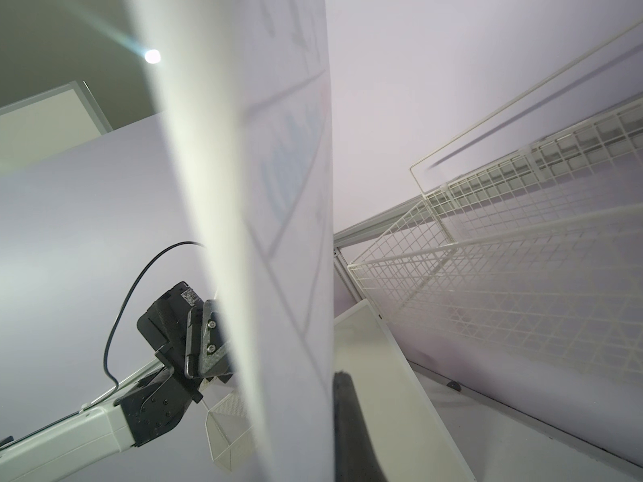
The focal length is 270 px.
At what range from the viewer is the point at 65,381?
0.628 meters

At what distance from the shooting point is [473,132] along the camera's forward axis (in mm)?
290

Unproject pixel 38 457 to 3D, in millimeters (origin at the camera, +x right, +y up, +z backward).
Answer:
(-321, -230, -325)

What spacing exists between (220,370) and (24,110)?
103.8 centimetres

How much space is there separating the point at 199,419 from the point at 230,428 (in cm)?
8.8

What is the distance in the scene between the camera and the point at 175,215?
2.395 feet

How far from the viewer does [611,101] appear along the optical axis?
0.191 meters

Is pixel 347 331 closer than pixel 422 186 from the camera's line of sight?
No

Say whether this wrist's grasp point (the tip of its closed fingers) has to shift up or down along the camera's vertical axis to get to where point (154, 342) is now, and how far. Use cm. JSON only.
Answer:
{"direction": "down", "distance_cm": 6.8}

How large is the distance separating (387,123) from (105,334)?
2.479 feet

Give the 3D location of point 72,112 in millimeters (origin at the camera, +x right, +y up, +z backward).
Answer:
(-747, 361, -831)

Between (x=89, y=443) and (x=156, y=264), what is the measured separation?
43.3cm

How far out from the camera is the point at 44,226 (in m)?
0.649

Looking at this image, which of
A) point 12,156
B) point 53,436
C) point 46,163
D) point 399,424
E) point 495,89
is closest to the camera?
point 495,89

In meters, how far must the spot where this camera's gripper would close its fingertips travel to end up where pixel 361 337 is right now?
0.389

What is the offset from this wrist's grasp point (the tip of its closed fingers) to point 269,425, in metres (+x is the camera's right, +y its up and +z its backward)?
(-0.013, 0.018, 0.046)

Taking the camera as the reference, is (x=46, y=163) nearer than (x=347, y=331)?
No

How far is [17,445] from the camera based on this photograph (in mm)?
330

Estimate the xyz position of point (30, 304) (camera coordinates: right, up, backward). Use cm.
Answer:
(-64.5, -13.0, -62.6)

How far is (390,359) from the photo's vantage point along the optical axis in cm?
45.1

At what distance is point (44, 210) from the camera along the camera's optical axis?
65.2 centimetres

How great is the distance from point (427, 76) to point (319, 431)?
34.3 centimetres

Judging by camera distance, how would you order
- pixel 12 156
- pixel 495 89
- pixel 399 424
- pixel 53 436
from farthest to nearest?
pixel 12 156
pixel 399 424
pixel 53 436
pixel 495 89

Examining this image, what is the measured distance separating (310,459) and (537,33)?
30.2 centimetres

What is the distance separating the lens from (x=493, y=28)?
0.746 ft

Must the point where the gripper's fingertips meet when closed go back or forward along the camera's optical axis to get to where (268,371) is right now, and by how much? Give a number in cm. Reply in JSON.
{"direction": "back", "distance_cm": 4.8}

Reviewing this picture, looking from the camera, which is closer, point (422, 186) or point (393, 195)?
point (422, 186)
